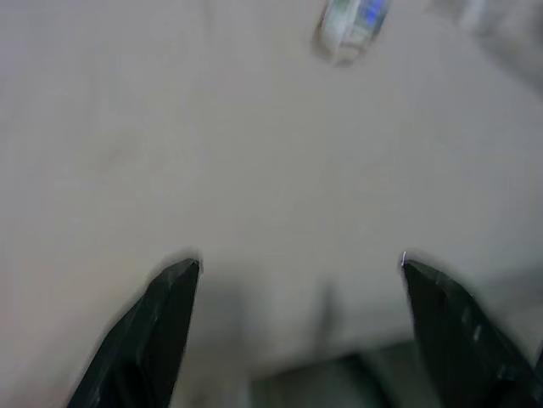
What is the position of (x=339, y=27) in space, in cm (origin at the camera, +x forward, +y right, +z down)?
(28.5, 5.4, -14.4)

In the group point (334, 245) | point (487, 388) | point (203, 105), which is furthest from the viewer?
point (203, 105)

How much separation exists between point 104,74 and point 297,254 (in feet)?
0.658

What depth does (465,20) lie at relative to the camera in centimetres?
29.4

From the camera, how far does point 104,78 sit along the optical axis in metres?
0.259

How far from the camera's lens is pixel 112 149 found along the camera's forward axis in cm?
22.9

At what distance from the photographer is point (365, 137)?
0.783 ft

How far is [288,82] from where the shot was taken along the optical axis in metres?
0.259

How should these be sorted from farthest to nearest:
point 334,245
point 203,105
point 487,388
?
point 203,105, point 334,245, point 487,388

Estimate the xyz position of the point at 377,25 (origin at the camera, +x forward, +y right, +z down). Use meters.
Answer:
(0.286, 0.086, -0.146)

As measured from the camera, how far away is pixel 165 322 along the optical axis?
80 millimetres

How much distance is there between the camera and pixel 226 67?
0.870ft

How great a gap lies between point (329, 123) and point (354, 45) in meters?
0.083

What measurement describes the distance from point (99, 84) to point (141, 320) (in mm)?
236

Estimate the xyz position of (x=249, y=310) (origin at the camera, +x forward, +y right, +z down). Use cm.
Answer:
(18.6, -1.4, 5.8)

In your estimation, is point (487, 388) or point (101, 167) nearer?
point (487, 388)

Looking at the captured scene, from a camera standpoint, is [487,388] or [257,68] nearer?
[487,388]

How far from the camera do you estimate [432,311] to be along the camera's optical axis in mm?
90

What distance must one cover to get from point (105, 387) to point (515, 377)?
76mm

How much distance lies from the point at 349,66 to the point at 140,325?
0.250m

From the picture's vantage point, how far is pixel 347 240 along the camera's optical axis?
0.664 ft

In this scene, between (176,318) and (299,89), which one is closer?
(176,318)

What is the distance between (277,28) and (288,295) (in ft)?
0.711
